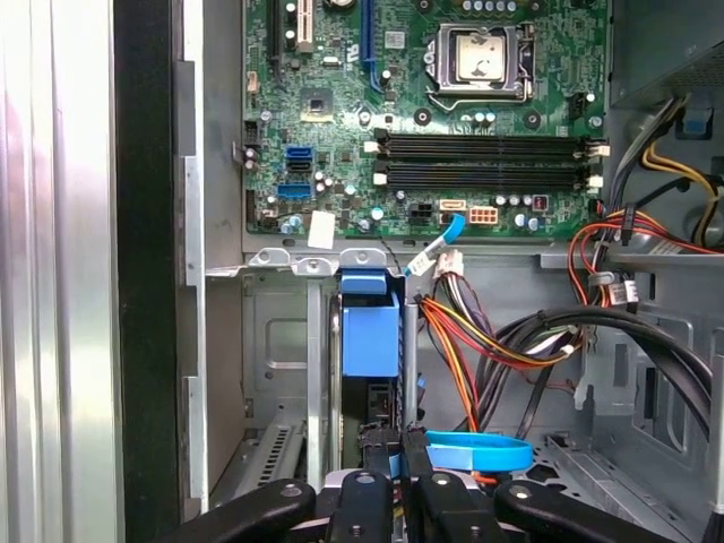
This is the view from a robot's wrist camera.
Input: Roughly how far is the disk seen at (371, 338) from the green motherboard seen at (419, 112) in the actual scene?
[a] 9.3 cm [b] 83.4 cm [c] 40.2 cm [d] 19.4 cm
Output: d
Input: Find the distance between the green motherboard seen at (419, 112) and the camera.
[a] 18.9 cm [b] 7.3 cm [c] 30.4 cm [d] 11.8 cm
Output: c
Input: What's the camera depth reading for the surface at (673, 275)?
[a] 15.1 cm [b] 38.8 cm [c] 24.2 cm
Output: c
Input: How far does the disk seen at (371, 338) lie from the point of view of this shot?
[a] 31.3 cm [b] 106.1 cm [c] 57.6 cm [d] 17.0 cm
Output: d
